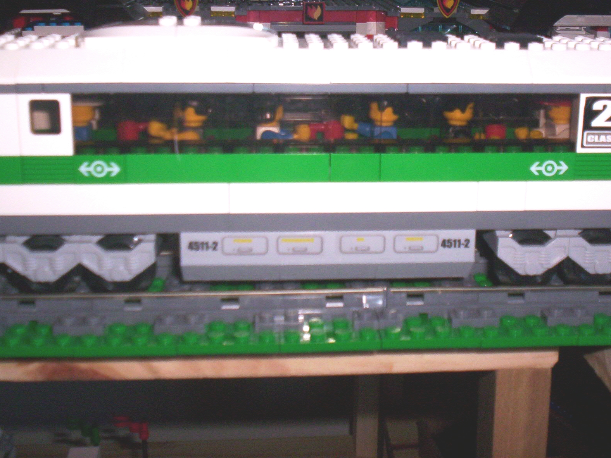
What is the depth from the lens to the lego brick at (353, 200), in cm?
28.0
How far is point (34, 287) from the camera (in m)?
0.277
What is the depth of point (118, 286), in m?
0.278
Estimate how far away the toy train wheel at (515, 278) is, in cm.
29.2
